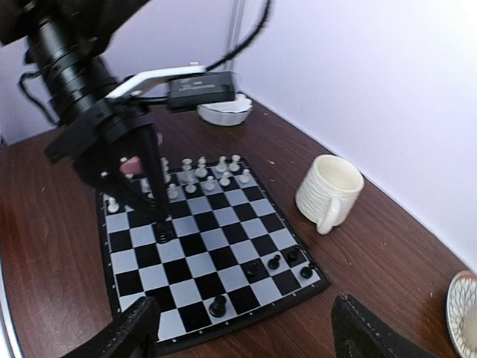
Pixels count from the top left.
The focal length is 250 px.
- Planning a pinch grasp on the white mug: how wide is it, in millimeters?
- About 91 millimeters across.
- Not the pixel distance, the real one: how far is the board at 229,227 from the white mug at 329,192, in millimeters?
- Estimated: 160 millimeters.
